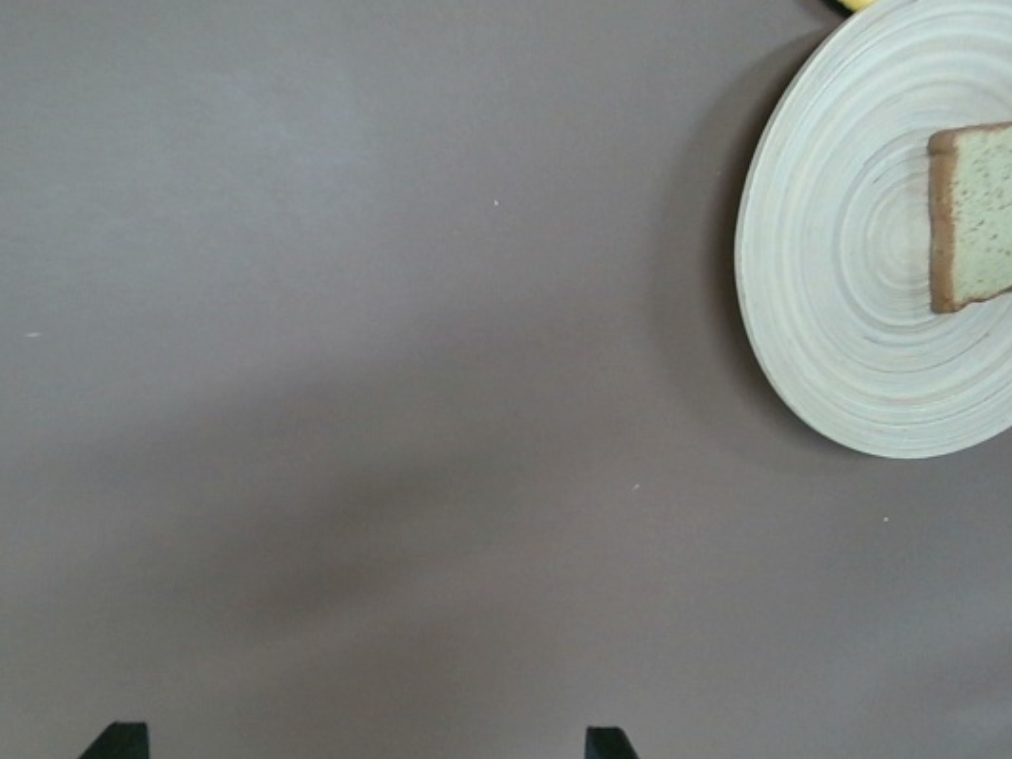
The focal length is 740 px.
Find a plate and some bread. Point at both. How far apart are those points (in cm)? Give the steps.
Plate: at (839, 248), depth ≈ 47.5 cm
Bread: at (973, 189), depth ≈ 46.6 cm
Gap in the image plane ≈ 8.7 cm
Depth gap = 47.5 - 46.6 = 0.9 cm
Straight-line distance = √(gap in the image plane² + depth gap²) = √(8.7² + 0.9²) = 8.7 cm
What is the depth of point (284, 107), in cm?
40.8
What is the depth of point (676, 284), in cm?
47.6
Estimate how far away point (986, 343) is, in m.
0.511
